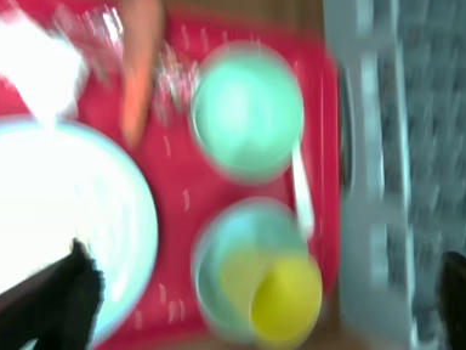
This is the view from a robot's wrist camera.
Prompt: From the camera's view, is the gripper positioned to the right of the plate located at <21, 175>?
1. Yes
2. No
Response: 1.

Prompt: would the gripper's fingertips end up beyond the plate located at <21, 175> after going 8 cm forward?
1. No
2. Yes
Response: 1.

